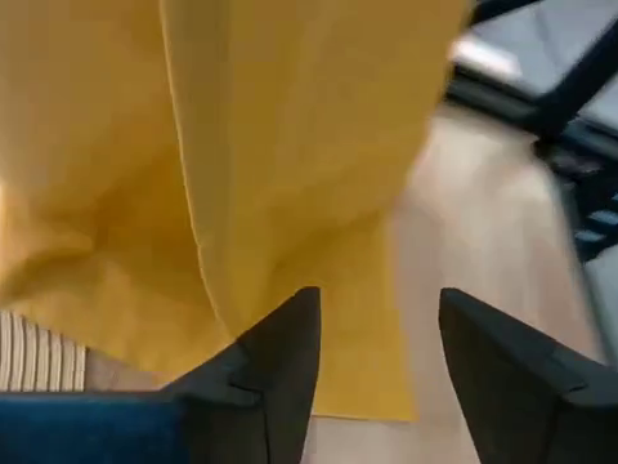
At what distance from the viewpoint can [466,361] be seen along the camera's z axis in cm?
8.6

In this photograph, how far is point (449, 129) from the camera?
0.43m

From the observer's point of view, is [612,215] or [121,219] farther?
[612,215]

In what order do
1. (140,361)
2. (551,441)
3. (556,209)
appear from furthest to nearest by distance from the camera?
(556,209)
(140,361)
(551,441)

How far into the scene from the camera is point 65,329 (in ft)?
0.72

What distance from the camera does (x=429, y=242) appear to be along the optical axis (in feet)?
1.08

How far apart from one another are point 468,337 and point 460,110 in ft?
1.41

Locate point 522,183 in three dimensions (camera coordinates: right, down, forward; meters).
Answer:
(0.219, -0.050, 0.413)

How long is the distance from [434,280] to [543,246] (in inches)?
5.34

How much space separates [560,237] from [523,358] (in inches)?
14.84

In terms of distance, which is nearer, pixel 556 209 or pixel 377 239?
pixel 377 239

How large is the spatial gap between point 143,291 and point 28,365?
60mm

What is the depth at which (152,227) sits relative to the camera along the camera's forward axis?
24.5 cm

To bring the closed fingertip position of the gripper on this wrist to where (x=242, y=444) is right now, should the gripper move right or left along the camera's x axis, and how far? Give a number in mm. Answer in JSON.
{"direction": "left", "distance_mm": 26}

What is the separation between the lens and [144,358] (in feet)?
0.72

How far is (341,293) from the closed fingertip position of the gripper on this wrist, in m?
0.17

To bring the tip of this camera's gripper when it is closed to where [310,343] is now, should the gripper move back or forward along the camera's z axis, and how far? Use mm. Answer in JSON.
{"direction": "back", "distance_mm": 20}

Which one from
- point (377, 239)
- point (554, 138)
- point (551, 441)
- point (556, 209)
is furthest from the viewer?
point (554, 138)

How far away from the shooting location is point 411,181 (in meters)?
0.36

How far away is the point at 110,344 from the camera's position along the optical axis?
22.0 cm

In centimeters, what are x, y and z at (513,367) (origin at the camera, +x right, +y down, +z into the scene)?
(3.4, 2.3, 6.7)

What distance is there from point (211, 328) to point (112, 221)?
0.263 feet

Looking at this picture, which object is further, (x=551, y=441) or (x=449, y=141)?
(x=449, y=141)

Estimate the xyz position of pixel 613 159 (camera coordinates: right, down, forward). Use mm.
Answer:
(384, -92, 495)

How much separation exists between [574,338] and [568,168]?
0.27 meters

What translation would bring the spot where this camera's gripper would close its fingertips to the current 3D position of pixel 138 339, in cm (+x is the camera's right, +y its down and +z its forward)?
(-10.8, 3.6, 11.7)

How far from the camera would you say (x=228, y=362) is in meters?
0.07
